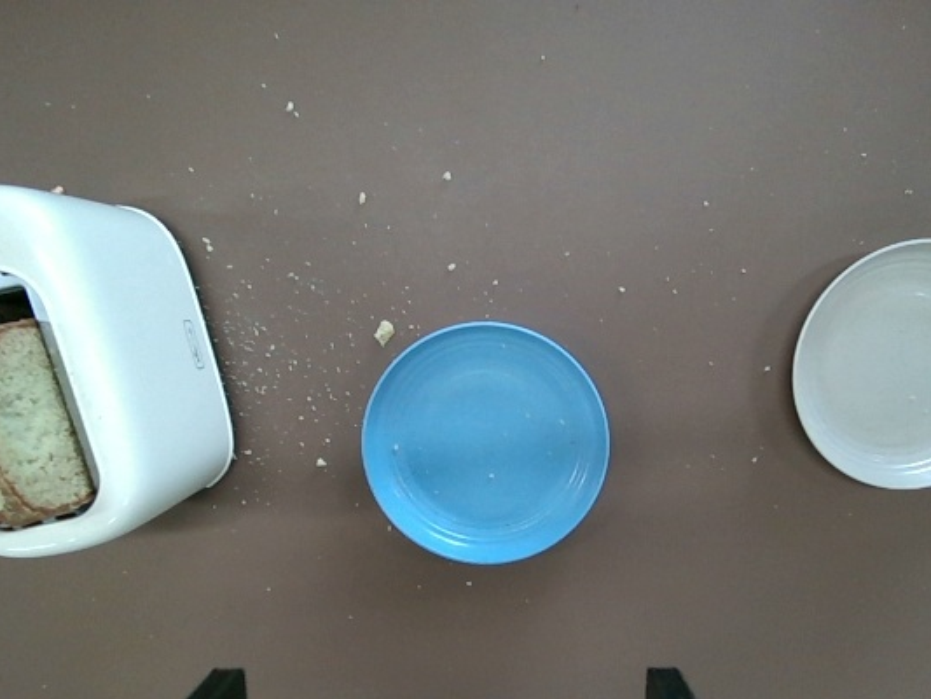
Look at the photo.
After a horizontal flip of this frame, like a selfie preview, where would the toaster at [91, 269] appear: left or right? Right
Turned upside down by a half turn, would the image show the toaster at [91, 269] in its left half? No
